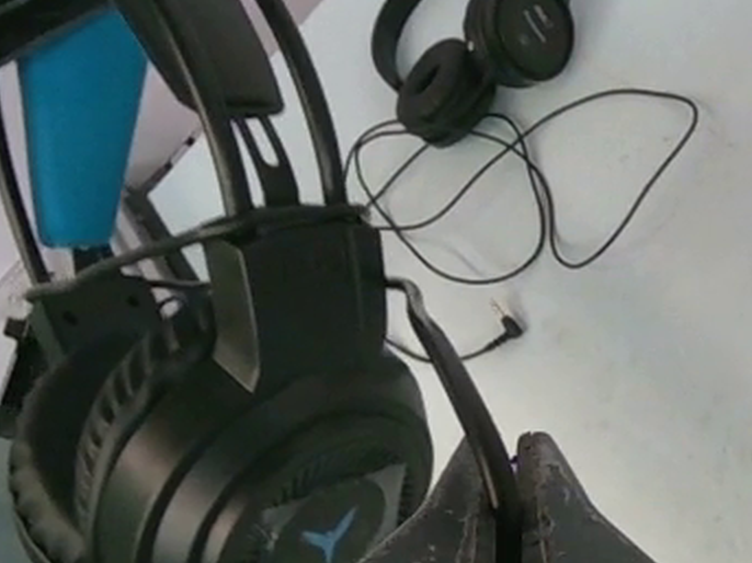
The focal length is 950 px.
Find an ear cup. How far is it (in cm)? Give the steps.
Position in the image: (446, 99)
Edge pixels: (409, 130), (477, 62)
Size in pixels = √((477 − 409)² + (130 − 62)²) = 96 px
Physical size ≈ 6.1 cm
Distance = focal length × physical size / size in pixels = 950 × 6.1 / 96 = 60.4 cm
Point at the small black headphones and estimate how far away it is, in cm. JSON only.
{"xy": [522, 29], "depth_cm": 58.1}
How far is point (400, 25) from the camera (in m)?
0.70
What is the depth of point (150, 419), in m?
0.23
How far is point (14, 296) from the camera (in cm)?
82.4
